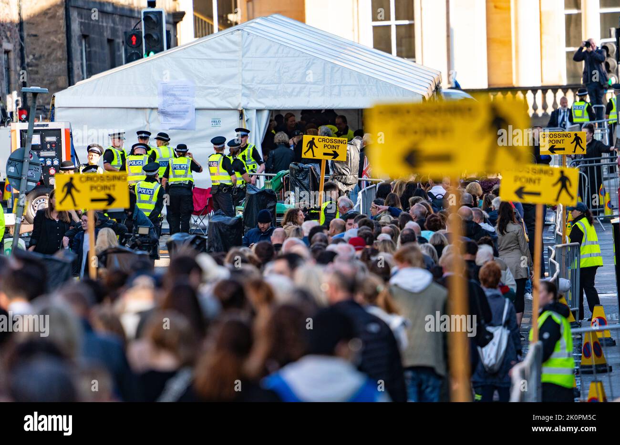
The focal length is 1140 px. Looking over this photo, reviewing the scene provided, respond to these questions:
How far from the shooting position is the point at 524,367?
7.23 m

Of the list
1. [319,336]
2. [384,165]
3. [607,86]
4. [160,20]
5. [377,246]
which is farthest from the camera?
[607,86]

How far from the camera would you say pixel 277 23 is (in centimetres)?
2392

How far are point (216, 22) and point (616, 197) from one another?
803 inches

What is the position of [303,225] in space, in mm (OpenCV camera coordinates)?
(-73, 30, 13023)

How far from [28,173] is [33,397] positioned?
14.9m

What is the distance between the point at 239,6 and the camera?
3934 cm

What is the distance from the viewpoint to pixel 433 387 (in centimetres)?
808

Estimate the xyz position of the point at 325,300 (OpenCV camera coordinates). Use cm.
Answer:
(10, 51, 743)

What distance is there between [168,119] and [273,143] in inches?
103

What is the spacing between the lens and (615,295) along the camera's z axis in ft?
53.1

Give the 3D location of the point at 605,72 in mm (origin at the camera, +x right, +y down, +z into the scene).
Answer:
(7567, -3841, 29281)

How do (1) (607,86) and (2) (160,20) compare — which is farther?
(1) (607,86)

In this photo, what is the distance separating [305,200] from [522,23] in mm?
21228

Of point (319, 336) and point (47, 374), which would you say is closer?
point (47, 374)

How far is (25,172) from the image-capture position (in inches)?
568

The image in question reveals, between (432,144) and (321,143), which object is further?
(321,143)

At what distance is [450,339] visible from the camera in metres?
8.05

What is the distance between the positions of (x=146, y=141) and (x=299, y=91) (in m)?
3.40

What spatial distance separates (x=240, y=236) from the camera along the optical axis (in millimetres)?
14367

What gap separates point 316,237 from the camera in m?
11.1

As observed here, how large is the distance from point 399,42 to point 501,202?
2327cm

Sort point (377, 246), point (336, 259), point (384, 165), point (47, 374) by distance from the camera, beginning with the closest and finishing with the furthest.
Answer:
point (47, 374), point (384, 165), point (336, 259), point (377, 246)
